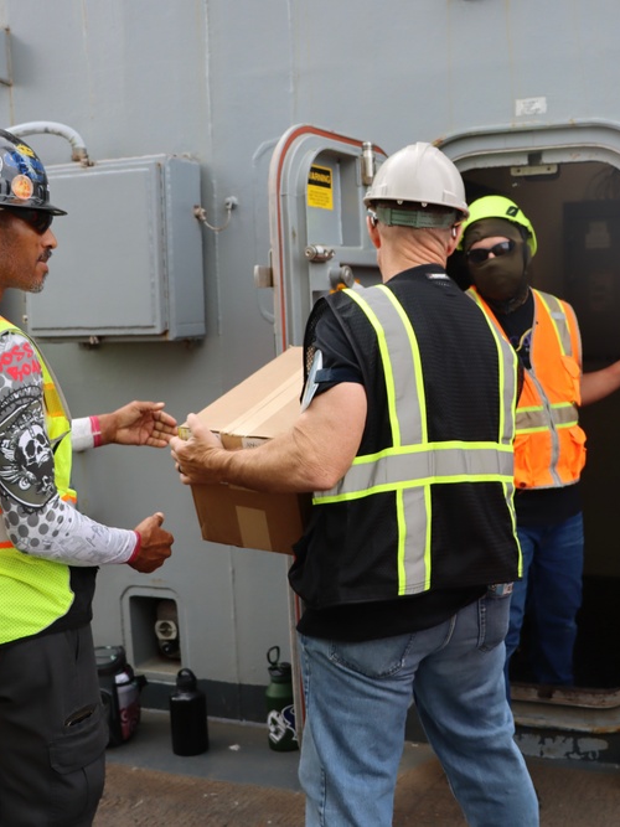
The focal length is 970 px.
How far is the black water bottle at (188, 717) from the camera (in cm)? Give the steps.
Endpoints: (185, 667), (191, 756)
Real size ≈ 37.5 cm
Size in the image = √((191 - 185)² + (756 - 667)²) = 89 px
Depth = focal length × real size / size in the image = 970 × 37.5 / 89 = 408.7 cm
